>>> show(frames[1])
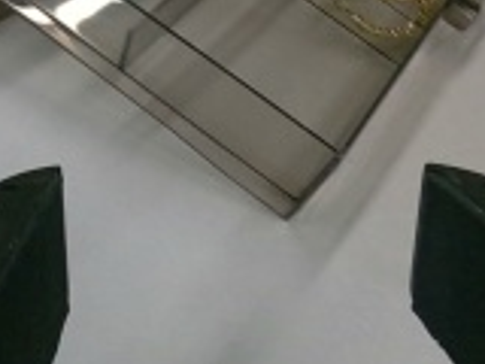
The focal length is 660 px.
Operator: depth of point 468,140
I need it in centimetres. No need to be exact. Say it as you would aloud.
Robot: Twenty-one centimetres.
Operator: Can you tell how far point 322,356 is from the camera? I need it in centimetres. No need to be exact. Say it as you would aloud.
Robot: Sixteen centimetres.
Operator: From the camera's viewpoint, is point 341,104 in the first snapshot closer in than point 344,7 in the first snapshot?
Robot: Yes.
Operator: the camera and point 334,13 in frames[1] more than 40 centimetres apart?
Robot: No.
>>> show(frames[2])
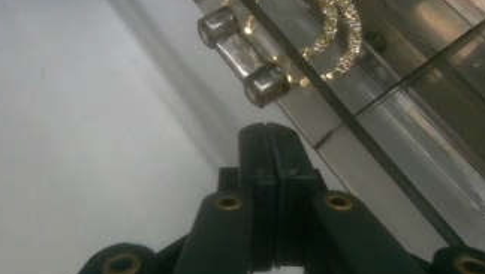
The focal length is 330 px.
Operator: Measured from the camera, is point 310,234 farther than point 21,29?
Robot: No.
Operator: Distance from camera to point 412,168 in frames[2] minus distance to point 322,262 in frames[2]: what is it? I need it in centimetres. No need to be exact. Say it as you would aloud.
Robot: Eight centimetres.
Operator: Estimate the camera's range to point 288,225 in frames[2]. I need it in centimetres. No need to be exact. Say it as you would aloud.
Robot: Eight centimetres.
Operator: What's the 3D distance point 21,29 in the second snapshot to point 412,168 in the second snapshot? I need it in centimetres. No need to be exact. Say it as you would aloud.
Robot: Nineteen centimetres.
